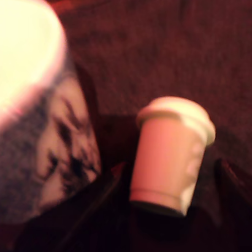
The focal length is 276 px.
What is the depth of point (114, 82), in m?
0.173
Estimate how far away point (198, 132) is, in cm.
11.6
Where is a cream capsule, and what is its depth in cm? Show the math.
Position in the image: (172, 153)
Endpoints: (138, 143), (200, 163)
Size in pixels = √((200 − 138)² + (163 − 143)²) = 65 px
Real size ≈ 2.8 cm
Distance from the camera = focal length × real size ÷ size in pixels = 276 × 2.8 ÷ 65 = 11.9 cm
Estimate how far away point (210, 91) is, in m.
0.161
